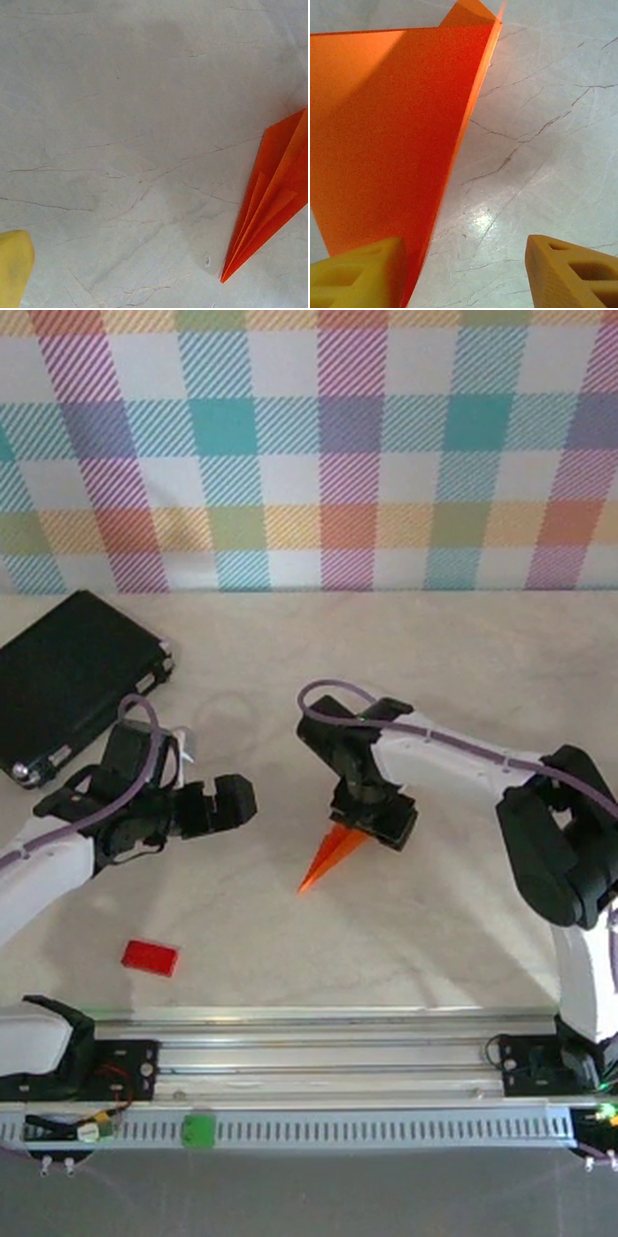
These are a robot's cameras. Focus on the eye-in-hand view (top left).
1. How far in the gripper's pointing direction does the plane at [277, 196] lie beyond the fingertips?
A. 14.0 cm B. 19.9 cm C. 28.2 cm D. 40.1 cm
A
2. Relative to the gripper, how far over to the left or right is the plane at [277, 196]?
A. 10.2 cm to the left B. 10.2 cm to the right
B
